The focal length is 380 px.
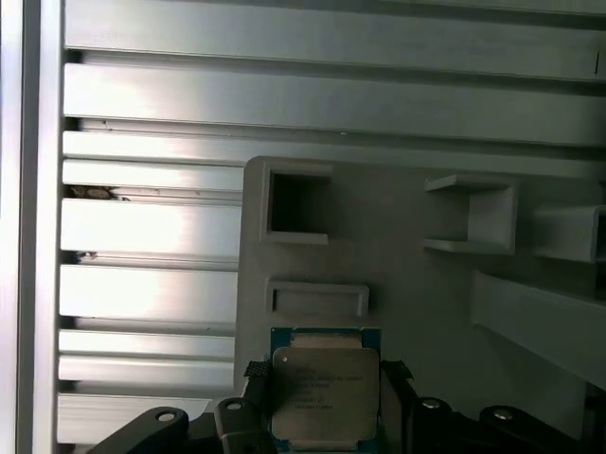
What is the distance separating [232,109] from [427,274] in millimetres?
151

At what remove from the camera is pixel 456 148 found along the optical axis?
0.742ft

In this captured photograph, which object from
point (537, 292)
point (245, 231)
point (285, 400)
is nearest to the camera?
point (285, 400)

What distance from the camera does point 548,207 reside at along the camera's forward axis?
0.722ft

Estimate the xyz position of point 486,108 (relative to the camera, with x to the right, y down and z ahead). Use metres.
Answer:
(0.111, -0.075, 0.225)

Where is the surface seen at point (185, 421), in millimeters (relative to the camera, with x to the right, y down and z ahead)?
(-31, 50, 99)

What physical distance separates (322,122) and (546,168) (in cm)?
14.1

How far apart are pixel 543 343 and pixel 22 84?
12.00 inches

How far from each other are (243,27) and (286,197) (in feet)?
0.338

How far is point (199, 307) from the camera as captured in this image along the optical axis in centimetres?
22.5

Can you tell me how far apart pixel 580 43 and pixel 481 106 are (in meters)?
0.072

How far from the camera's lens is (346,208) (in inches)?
8.61

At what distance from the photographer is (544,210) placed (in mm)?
219

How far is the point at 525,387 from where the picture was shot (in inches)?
8.98

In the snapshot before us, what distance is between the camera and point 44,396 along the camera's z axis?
0.223 m

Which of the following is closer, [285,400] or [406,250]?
[285,400]

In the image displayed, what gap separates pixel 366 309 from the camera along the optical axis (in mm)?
210

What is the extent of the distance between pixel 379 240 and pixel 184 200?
118 millimetres

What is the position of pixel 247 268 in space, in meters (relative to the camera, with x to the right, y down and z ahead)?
(-0.032, 0.021, 0.218)

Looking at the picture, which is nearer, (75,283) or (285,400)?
(285,400)

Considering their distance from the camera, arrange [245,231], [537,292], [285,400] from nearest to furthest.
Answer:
[285,400], [537,292], [245,231]

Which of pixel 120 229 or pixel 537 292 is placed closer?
pixel 537 292

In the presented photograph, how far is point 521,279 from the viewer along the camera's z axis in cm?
22.4
